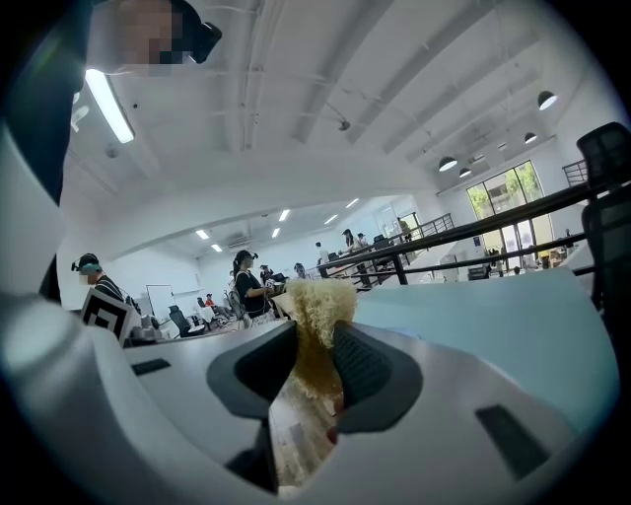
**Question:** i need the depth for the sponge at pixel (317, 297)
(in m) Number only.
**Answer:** 0.10

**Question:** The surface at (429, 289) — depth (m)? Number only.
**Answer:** 0.71

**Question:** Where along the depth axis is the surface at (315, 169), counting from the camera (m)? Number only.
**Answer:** 2.94

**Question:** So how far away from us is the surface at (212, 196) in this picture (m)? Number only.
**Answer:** 1.94

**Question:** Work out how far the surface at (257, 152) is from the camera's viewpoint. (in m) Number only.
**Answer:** 2.45

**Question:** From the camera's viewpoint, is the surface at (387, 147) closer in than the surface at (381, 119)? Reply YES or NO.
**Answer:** NO

